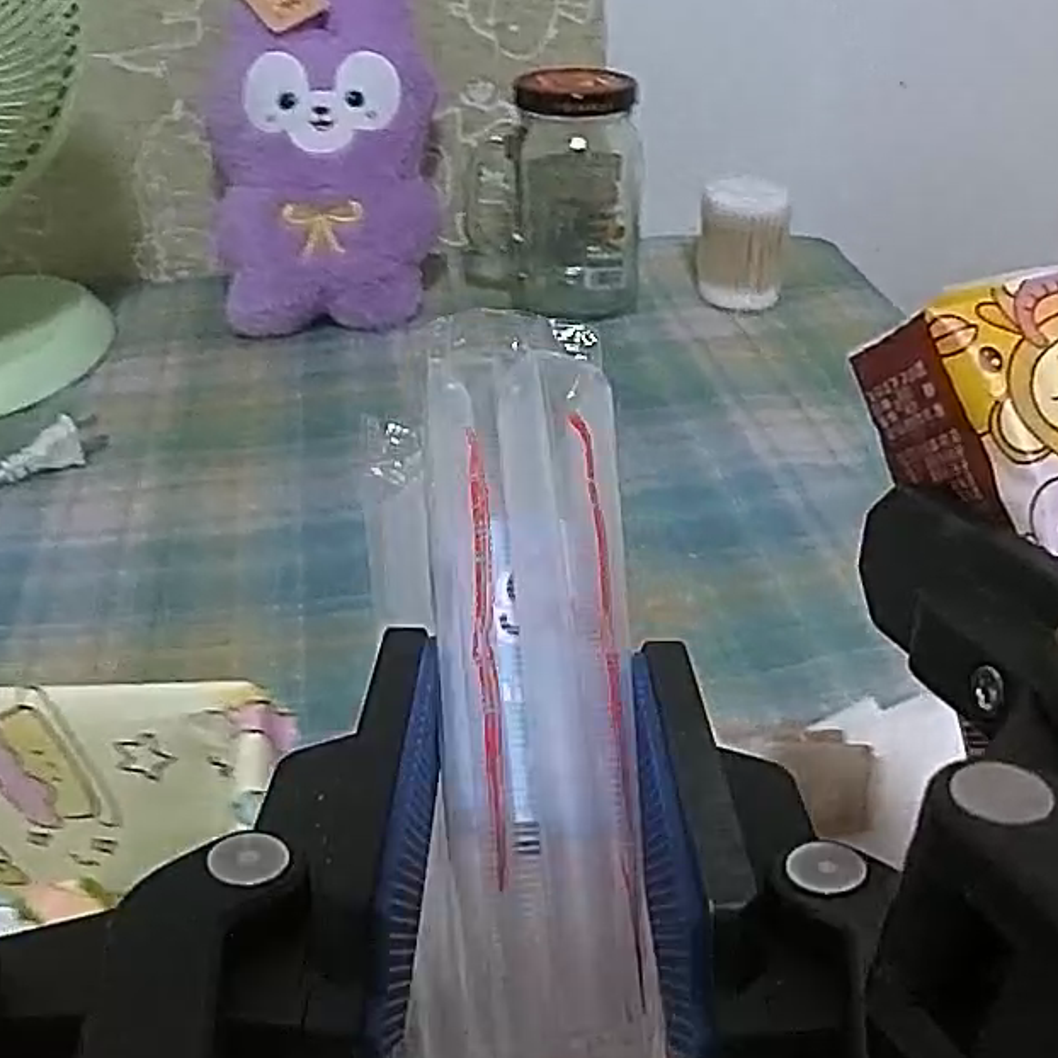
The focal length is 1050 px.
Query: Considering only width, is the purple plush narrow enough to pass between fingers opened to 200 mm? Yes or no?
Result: yes
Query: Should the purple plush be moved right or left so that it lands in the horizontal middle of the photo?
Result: right
